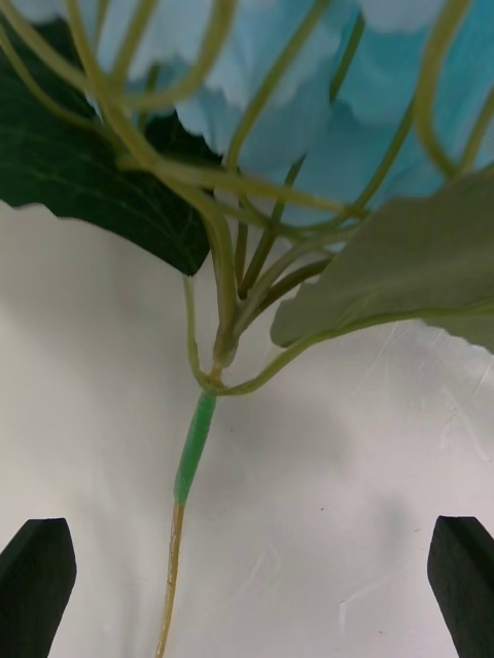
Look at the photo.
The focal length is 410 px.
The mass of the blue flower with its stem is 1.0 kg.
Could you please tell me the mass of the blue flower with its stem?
1.0 kg
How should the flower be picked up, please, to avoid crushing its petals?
Grip it gently by the stem.
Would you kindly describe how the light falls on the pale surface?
The light is soft and uneven, leaving gentle, blurry shadows on the pale surface.
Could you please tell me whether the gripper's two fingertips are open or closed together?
The two fingertips are open, with a wide gap between them.
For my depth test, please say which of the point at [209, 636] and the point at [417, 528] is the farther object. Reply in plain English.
The point at [209, 636], I'd say.
